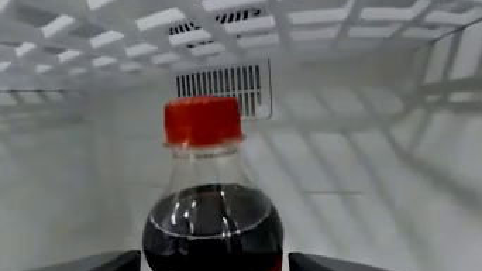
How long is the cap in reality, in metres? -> That's around 0.027 metres.
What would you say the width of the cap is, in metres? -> Approximately 0.017 metres.
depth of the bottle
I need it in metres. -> About 0.051 metres.
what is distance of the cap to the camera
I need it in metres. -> Roughly 0.072 metres from the viewpoint.
